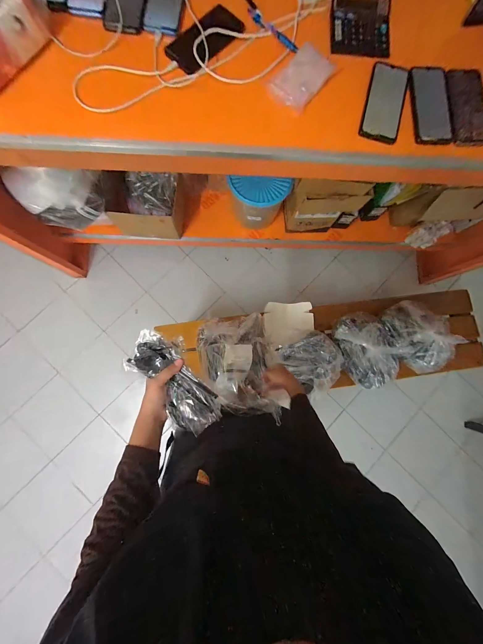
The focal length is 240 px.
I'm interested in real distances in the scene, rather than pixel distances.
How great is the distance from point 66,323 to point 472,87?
1738mm

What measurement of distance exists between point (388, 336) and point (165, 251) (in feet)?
3.763

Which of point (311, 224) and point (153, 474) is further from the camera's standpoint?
point (311, 224)

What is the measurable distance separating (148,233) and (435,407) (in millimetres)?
1810

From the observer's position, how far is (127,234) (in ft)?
4.155

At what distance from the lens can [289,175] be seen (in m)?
0.943

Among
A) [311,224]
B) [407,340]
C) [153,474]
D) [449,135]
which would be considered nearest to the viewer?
[153,474]

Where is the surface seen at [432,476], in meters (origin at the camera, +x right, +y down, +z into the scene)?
(1.155, 0.931, 1.455)

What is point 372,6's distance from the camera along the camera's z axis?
522 mm

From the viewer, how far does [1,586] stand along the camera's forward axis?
1176mm

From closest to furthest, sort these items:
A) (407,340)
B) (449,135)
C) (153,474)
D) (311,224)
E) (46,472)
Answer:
1. (153,474)
2. (449,135)
3. (407,340)
4. (311,224)
5. (46,472)

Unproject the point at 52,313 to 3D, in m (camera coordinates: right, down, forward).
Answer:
(-1.030, -0.048, 1.313)

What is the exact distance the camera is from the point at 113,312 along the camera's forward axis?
1.350 meters

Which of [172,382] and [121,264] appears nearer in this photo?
[172,382]

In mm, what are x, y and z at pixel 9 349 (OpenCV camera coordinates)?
(-1238, 144, 1288)

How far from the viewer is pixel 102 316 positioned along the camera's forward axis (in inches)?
52.62

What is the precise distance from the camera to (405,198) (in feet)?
3.247

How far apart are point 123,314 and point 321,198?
45.25 inches

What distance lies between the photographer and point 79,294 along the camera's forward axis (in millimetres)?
1301

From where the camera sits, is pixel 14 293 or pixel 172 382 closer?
pixel 172 382

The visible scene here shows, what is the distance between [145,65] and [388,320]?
0.933 m

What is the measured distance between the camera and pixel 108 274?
1331 mm

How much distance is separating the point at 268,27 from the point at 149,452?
86.8 cm
